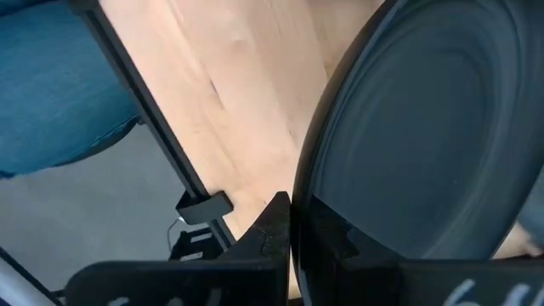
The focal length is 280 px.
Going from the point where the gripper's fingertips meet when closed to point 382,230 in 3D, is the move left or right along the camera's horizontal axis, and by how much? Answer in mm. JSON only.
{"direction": "right", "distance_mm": 49}

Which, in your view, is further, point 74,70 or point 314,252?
point 74,70

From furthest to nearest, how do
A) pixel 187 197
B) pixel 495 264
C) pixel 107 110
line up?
pixel 107 110, pixel 187 197, pixel 495 264

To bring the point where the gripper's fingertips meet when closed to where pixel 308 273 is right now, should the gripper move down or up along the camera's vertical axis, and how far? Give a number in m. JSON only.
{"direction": "down", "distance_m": 0.019}

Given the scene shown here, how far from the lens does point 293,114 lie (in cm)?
24.5

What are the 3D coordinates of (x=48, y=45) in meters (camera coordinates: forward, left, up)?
(0.318, 0.258, 0.128)

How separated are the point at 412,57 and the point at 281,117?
13.9 centimetres

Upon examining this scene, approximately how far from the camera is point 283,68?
8.92 inches

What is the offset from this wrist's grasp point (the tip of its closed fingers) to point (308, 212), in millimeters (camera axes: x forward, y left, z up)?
(-22, -2, 1)

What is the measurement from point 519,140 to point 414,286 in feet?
0.668

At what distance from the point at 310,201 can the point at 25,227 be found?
195.9cm

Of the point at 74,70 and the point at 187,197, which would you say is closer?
the point at 187,197

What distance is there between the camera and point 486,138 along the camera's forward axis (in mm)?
166

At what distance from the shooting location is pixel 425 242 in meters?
0.167

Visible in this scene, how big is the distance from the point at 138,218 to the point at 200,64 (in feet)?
4.491

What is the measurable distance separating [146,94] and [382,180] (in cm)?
21.0

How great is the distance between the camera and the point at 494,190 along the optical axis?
0.185 meters

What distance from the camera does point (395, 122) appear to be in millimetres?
129

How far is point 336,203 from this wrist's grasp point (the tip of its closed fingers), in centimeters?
2.5

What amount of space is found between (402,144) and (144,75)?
8.26 inches

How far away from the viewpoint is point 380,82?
11.4 centimetres

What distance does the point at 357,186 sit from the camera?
0.130 meters

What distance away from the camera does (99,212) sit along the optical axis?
4.564 feet

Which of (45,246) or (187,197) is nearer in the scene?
(187,197)

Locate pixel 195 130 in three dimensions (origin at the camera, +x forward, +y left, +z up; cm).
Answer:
(25.8, 6.9, 2.3)

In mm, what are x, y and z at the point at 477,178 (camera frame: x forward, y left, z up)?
(175, -133, -15)

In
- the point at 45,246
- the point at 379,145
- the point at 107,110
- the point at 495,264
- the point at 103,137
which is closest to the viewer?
the point at 495,264
